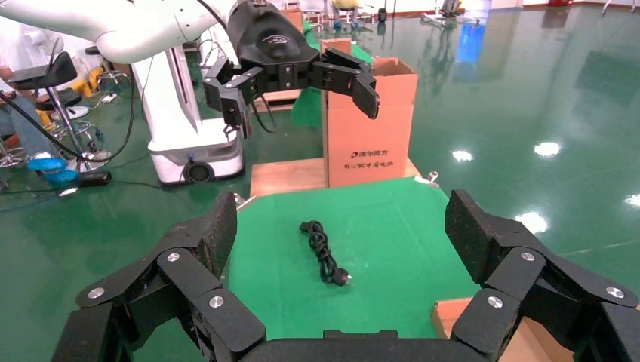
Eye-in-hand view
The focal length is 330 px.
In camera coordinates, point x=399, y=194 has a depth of 37 inches.
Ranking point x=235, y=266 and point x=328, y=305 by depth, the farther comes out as point x=235, y=266.
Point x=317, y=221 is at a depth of 33 inches.
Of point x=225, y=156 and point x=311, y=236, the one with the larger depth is point x=225, y=156.
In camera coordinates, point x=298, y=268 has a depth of 29 inches.
